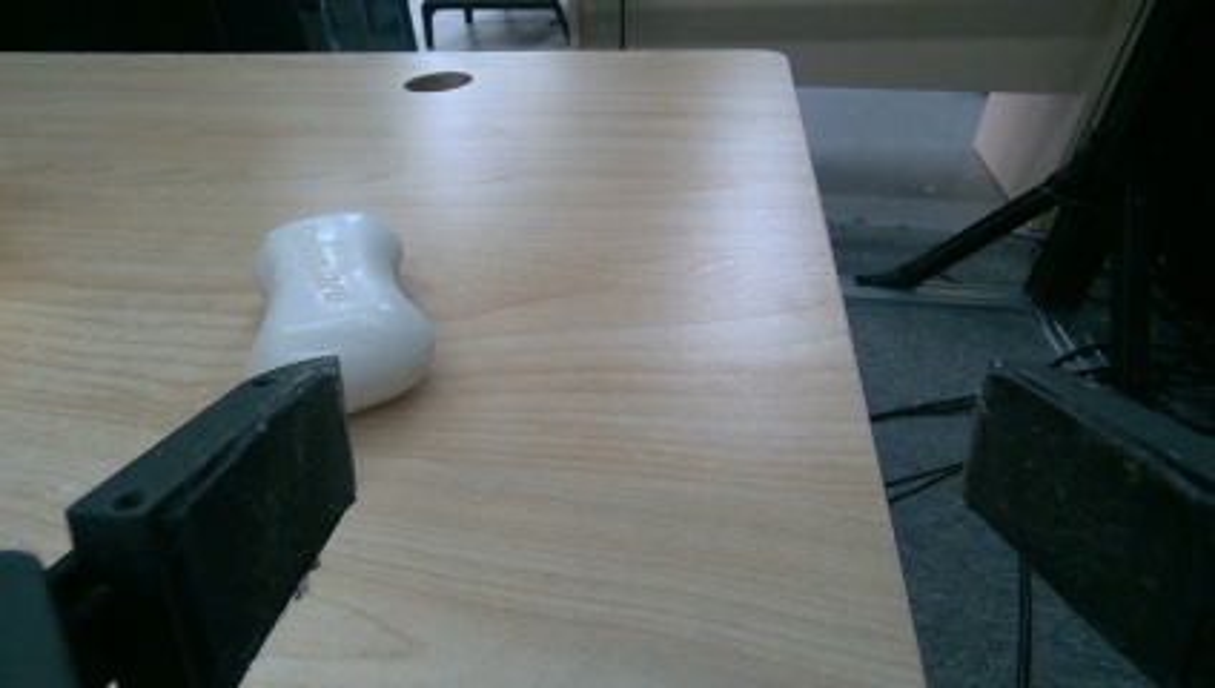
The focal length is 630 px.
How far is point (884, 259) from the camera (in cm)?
148.0
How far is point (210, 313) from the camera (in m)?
0.229
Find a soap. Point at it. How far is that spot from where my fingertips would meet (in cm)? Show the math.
Where the fingertips would meet: pixel (655, 379), depth ≈ 11.2 cm
Soap: pixel (342, 305), depth ≈ 17.6 cm
Ahead = object depth - fingertip depth = 17.6 - 11.2 = 6.4 cm
Right of the fingertips ≈ -8.4 cm
Down from the fingertips ≈ -1.7 cm
Total distance = √(ahead² + right² + down²) = √(6.4² + (-8.4)² + (-1.7)²) = 10.7 cm
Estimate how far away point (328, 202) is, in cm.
30.0
